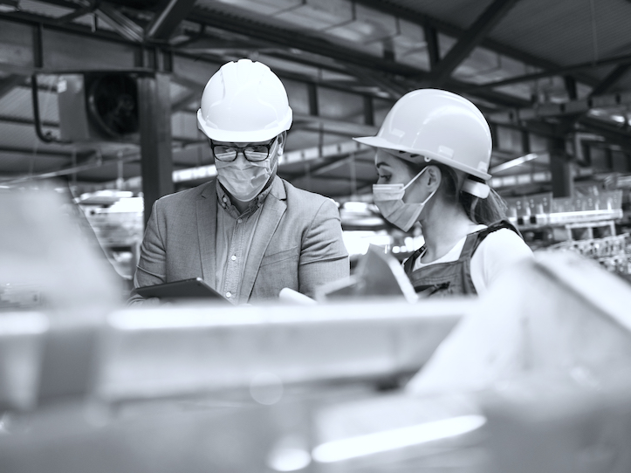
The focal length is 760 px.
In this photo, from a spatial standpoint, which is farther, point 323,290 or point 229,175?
point 229,175

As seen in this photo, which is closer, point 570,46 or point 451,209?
point 451,209

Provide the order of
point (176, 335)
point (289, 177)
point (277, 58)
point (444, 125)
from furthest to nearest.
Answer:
point (289, 177), point (277, 58), point (444, 125), point (176, 335)

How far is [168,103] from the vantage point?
6.07 metres

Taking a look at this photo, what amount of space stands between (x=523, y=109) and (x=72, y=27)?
5.90m

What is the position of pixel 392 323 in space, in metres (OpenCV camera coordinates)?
(0.07, 0.08, 0.68)

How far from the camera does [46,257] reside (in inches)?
18.9

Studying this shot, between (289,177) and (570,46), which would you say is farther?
(289,177)

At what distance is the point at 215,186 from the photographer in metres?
2.06

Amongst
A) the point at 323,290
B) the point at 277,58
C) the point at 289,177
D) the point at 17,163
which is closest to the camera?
the point at 323,290

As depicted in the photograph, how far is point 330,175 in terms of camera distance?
16.1 metres

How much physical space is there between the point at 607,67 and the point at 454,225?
9932 millimetres

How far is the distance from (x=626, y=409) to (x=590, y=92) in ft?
35.8

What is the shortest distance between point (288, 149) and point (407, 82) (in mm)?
4812

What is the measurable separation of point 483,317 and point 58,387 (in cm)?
37

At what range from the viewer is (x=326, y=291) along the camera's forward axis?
3.57ft

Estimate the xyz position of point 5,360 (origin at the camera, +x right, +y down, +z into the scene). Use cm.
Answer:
(-20, 8, 49)

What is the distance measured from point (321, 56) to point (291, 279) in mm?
5707

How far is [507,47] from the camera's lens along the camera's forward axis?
29.8 feet

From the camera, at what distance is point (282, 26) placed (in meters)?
7.10

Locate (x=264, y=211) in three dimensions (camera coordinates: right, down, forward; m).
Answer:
(-0.13, -0.06, 1.97)

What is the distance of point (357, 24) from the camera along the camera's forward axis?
682 cm

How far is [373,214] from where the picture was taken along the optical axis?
13393mm
